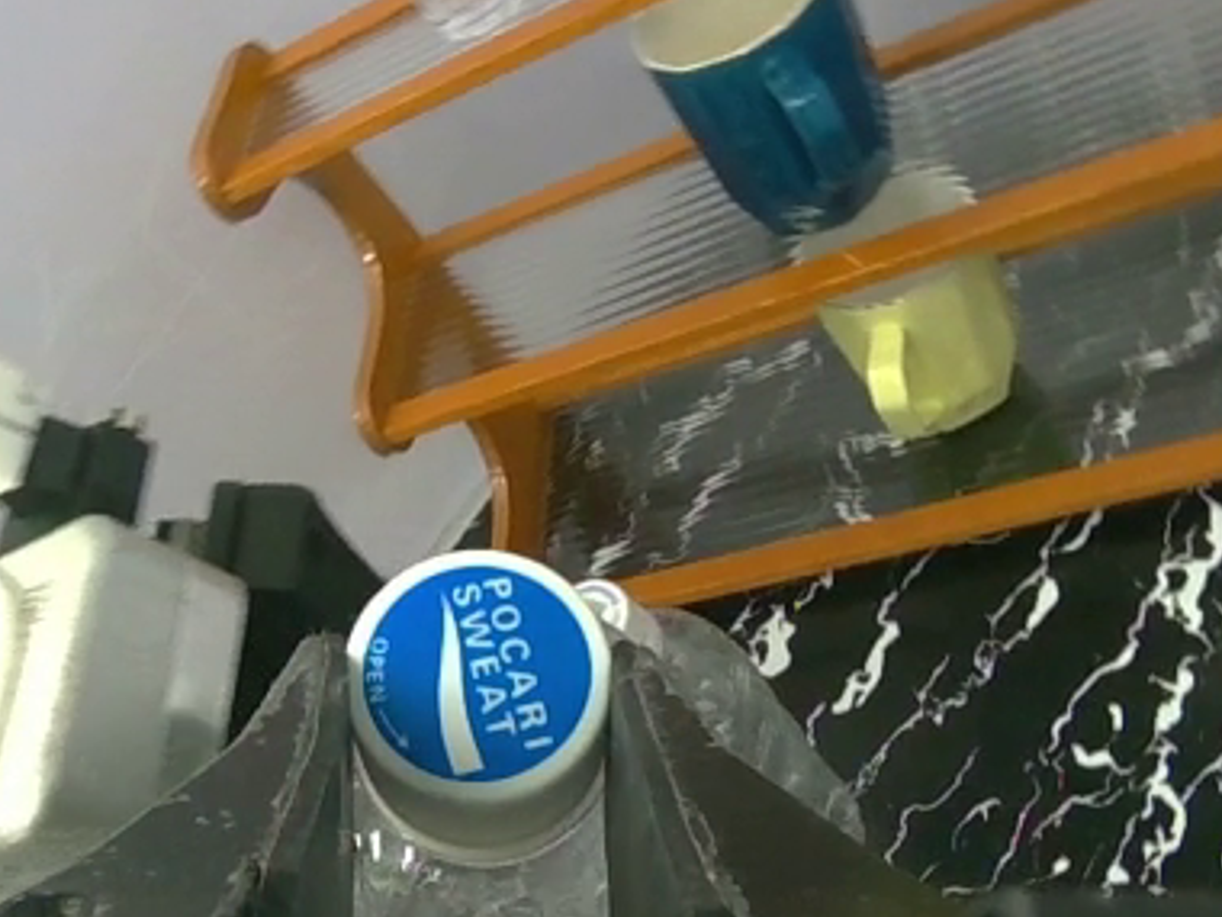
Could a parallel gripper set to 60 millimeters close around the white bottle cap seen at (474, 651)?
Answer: yes
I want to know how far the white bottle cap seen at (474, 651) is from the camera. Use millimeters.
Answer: around 131 millimeters
